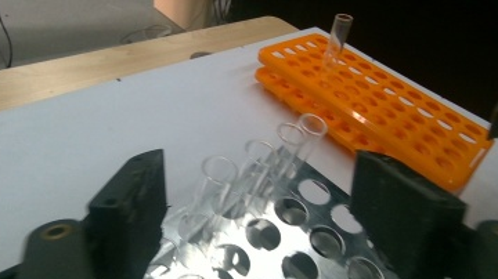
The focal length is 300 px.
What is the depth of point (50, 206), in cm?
22.0
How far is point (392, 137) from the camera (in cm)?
27.4
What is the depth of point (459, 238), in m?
0.067
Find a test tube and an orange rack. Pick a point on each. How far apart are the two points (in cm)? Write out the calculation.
Test tube: at (343, 18), depth: about 27.4 cm
Orange rack: at (383, 118), depth: about 29.3 cm
Difference across the image: about 10.0 cm
Depth difference = 29.3 - 27.4 = 1.9 cm
Total distance = sqrt(difference across the image^2 + depth difference^2) = sqrt(10.0^2 + 1.9^2) = 10.2 cm
